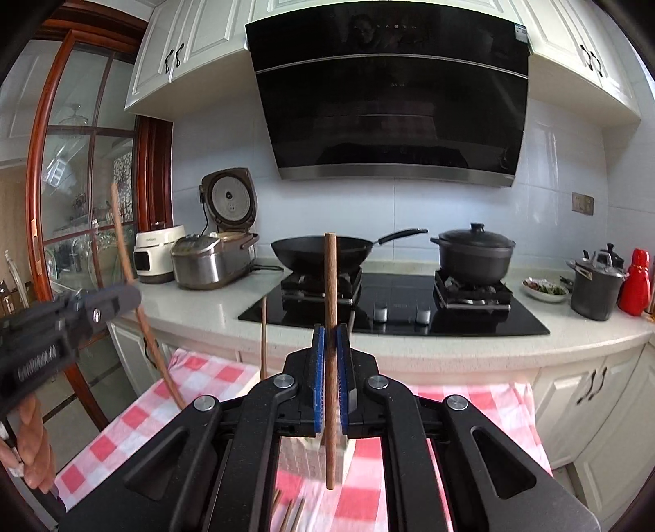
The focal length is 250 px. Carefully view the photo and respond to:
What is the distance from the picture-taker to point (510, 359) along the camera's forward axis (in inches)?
15.54

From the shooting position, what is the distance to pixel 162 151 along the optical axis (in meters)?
1.066

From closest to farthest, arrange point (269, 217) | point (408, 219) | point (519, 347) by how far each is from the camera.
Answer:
point (519, 347)
point (408, 219)
point (269, 217)

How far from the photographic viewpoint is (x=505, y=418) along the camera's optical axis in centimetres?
33.5

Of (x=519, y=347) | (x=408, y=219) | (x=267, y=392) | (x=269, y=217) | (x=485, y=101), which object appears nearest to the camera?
(x=267, y=392)

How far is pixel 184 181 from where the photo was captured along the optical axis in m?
1.136

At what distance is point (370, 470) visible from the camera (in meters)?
0.290

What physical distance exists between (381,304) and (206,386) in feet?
1.473

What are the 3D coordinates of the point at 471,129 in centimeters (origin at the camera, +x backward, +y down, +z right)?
(-63.4, -46.1, 46.5)

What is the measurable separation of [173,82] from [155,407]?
3.585ft

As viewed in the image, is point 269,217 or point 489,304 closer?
point 489,304

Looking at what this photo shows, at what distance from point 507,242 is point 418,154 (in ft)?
1.360

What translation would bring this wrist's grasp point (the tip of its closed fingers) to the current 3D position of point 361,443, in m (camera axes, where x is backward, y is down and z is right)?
(-0.218, 0.251, 0.052)

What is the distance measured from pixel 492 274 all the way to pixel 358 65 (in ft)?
2.338

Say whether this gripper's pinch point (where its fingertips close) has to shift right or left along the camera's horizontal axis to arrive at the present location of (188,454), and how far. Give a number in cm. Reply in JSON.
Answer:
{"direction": "left", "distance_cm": 3.5}

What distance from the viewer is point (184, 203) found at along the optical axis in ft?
3.852

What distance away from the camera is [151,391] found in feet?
1.393

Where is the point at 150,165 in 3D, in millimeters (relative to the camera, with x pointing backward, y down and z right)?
(-1062, -588, -995)

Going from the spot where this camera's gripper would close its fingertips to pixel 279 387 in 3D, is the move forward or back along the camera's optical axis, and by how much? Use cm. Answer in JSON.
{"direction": "back", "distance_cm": 5.6}

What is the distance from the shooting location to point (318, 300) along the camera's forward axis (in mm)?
703

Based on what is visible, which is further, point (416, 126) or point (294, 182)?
point (294, 182)

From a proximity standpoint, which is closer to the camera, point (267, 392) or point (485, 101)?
point (267, 392)

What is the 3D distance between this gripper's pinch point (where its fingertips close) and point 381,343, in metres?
0.393

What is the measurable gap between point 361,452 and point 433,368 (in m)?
0.212

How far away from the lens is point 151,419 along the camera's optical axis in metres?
0.345

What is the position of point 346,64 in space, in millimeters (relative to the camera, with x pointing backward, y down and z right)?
(-569, -618, 51)

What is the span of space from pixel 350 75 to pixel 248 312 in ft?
2.465
